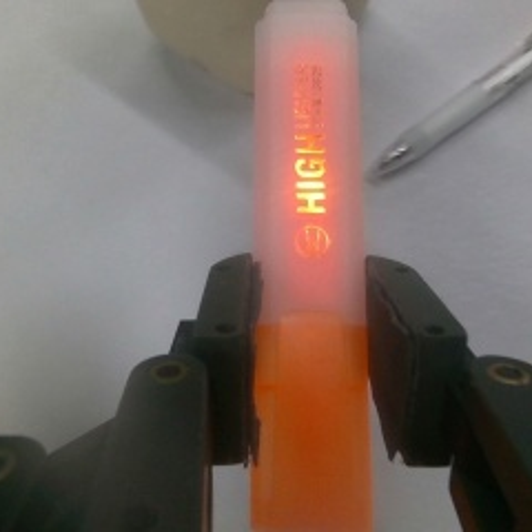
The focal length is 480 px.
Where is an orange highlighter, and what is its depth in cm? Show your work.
Location: (309, 493)
Endpoints: (260, 266), (362, 266)
Size in pixels = 362 - 260 = 102 px
Physical size ≈ 1.8 cm
Distance = focal length · physical size / size in pixels = 480 · 1.8 / 102 = 8.5 cm
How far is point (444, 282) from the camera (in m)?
0.166
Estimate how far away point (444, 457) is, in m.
0.076
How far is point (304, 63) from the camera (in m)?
0.094
